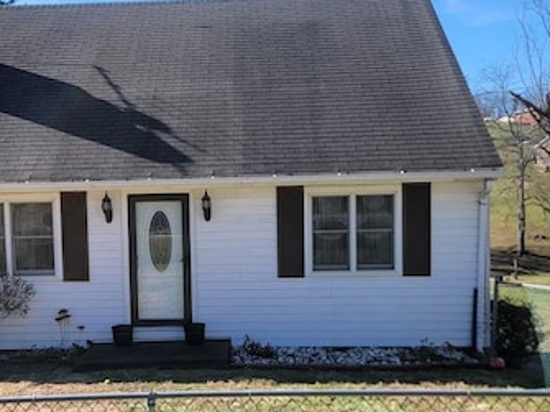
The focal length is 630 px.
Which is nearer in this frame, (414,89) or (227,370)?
(227,370)

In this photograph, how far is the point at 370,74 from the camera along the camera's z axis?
1160 cm

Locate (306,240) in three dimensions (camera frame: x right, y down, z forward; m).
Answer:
(0.45, 0.52, 9.59)

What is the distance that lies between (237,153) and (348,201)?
6.03 feet

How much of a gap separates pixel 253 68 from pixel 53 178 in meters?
4.50

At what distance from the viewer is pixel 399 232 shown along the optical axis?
968 cm

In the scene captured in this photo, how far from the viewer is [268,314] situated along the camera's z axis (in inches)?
378

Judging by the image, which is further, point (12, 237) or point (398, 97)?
point (398, 97)

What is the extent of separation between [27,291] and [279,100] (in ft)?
17.2

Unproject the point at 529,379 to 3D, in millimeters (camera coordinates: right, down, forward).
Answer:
(3269, 2267, 8651)

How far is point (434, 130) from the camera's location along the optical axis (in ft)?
33.5

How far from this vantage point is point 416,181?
9.51 m

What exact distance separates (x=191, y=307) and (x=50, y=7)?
26.7 feet

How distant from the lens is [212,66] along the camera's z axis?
11.8 metres

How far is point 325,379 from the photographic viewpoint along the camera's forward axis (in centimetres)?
814

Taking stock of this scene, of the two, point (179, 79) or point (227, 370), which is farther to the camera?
point (179, 79)

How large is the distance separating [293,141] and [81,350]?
4.57m

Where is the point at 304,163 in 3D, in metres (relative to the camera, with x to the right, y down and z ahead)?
(0.42, -0.64, 9.58)

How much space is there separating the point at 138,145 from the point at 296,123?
102 inches

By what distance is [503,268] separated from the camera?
1210 inches

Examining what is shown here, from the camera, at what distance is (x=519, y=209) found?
36043mm
